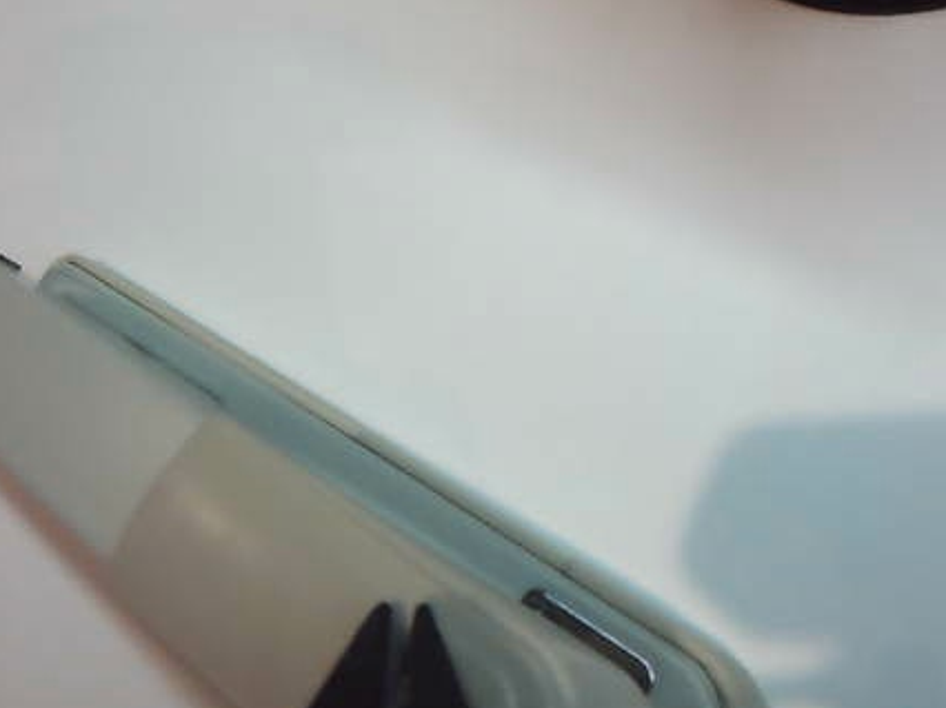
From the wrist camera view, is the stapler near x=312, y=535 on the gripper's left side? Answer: yes
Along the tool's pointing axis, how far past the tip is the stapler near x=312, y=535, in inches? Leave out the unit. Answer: 0.8
